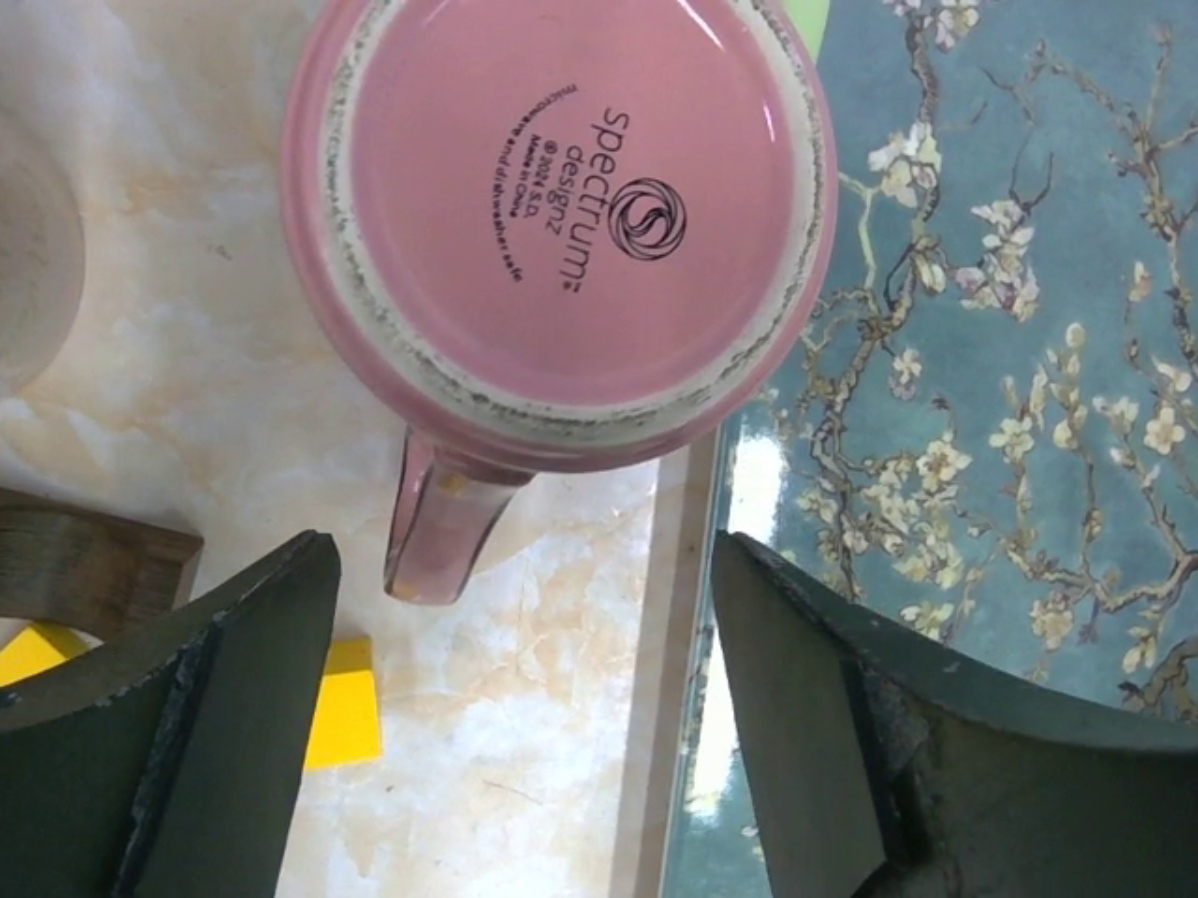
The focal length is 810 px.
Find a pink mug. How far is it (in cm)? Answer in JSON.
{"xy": [560, 158], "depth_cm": 11.4}
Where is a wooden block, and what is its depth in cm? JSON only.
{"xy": [21, 556], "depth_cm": 20.1}
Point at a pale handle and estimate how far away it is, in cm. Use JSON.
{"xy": [457, 491], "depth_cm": 14.8}
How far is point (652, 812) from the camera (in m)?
0.252
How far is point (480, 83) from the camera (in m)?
0.110
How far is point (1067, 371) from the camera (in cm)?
26.0
